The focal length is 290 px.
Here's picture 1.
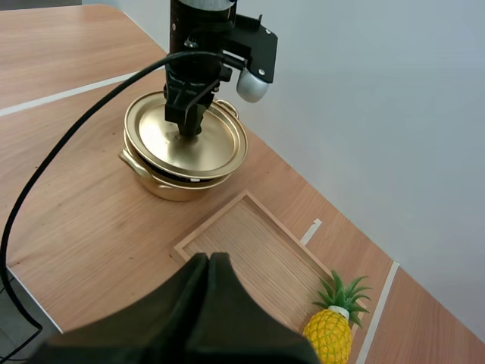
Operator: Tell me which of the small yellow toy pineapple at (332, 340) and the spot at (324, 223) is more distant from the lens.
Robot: spot at (324, 223)
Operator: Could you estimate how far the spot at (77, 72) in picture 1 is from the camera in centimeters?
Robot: 51.0
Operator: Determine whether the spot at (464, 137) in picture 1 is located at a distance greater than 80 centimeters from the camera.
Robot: No
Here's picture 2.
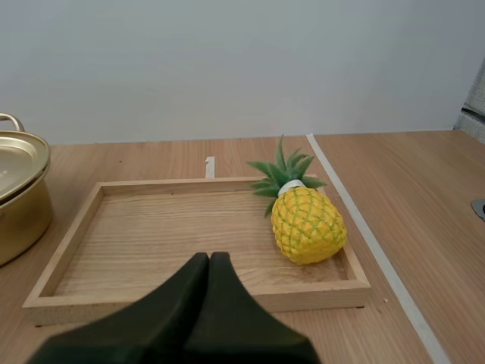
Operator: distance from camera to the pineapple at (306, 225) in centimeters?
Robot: 23.1
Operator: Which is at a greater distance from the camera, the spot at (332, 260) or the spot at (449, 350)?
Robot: spot at (332, 260)
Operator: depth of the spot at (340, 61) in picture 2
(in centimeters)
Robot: 42.9
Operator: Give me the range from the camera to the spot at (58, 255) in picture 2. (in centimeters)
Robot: 25.1
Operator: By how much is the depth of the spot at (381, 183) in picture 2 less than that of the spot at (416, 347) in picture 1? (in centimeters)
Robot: 8.4
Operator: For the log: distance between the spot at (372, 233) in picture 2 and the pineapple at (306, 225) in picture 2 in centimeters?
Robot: 11.6
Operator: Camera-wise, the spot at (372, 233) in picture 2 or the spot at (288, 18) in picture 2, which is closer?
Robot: spot at (372, 233) in picture 2
